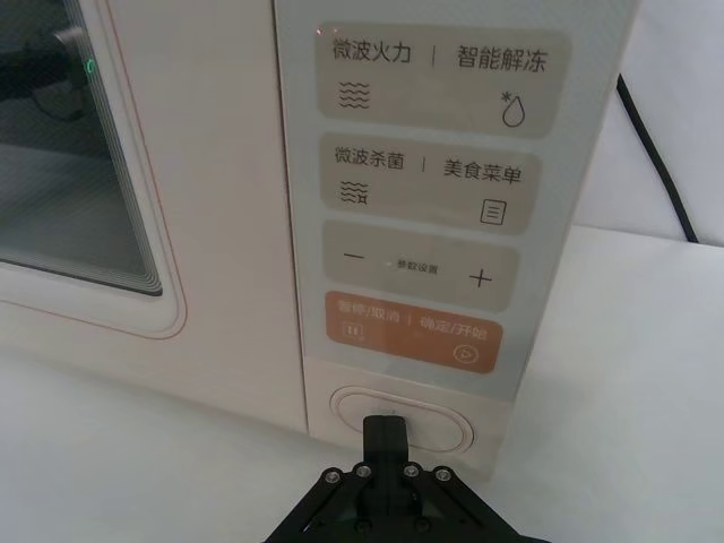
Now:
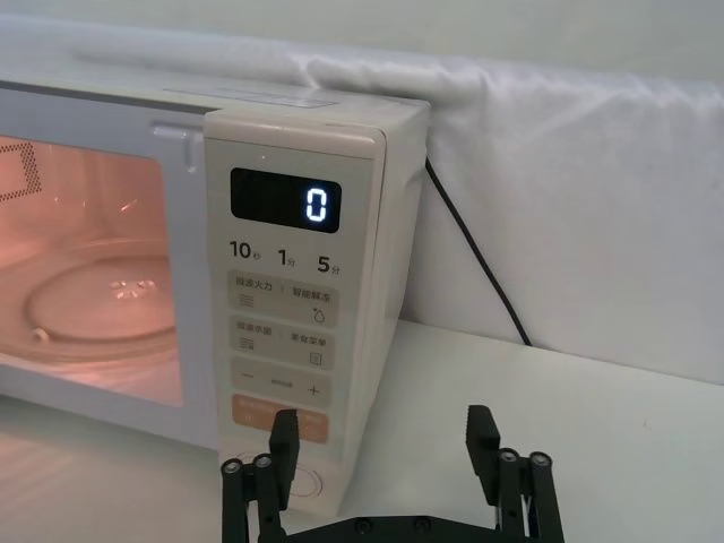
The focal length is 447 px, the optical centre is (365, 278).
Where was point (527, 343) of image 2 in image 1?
[692, 239]
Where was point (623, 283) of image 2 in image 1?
out of view
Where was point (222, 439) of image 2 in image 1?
[308, 368]
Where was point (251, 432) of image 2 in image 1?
[359, 356]
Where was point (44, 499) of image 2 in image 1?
[74, 444]
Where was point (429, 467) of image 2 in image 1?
[601, 405]
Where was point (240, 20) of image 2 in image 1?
out of view
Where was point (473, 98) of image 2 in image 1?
out of view
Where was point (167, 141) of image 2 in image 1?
out of view
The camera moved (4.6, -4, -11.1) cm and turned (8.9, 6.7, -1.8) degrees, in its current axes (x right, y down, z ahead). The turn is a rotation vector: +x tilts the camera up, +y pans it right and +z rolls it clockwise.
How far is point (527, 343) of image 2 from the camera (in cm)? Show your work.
Match in image 1: (692, 239)
Lens distortion: small
With the camera's turn undone = (692, 239) rotated by (-8.9, -6.7, 1.8) degrees = (618, 318)
Parallax in x = 618 − 527 = 91 px
Pixels from centre = 618 − 365 = 253 px
Depth = (focal length × move right − pixels from centre × move ahead) ÷ parallax = (447 × 4.6 − 253 × (-11.1)) ÷ 91 = (2056.2 − (-2808.3)) ÷ 91 = 4864.5 ÷ 91 = 53.5 cm
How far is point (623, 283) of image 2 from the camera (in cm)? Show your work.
Match in image 1: out of view, so can't triangulate
Depth by eye ≈ 46.6 cm
